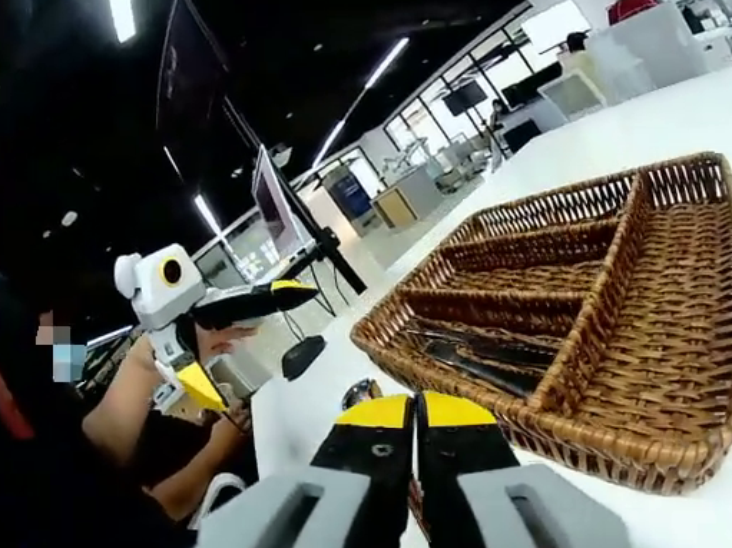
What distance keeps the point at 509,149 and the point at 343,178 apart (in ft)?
10.208

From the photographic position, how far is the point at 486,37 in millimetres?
3783

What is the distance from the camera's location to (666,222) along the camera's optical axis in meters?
0.161

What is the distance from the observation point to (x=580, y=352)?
0.413ft

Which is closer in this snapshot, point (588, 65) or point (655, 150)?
point (655, 150)

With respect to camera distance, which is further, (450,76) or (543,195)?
(450,76)

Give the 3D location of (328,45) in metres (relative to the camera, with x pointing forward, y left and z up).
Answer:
(2.694, 0.526, 2.565)

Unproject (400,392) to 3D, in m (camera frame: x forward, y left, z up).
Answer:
(0.273, -0.030, -0.114)

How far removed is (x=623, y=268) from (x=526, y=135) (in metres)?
3.838

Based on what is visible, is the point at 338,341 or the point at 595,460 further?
the point at 338,341

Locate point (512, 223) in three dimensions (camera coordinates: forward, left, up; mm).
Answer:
(365, -193, 66)

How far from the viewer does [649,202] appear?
7.13 inches

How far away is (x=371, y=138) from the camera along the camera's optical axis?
5416mm

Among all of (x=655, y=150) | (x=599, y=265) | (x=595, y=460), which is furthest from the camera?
(x=655, y=150)

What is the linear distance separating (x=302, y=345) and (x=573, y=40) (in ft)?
8.982

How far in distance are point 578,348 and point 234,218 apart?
5.575 m

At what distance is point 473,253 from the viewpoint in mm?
341

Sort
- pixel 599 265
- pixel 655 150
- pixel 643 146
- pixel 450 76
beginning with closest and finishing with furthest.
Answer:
pixel 599 265 → pixel 655 150 → pixel 643 146 → pixel 450 76

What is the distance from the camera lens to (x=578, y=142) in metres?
0.513

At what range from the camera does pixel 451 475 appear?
62 millimetres

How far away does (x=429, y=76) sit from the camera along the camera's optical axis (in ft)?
15.671

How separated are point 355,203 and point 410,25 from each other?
333.3 centimetres

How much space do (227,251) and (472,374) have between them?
551.8 cm
